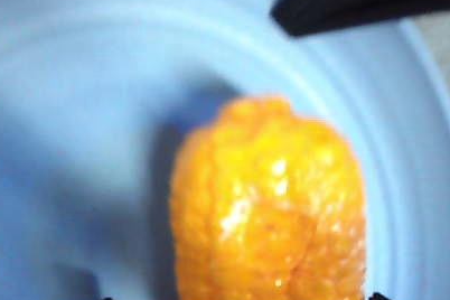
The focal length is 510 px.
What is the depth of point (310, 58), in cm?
17.5
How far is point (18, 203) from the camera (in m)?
0.155
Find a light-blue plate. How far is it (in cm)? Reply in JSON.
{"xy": [53, 49], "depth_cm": 15.5}
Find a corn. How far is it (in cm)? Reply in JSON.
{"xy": [266, 200], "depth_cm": 11.2}
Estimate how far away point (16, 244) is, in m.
0.153
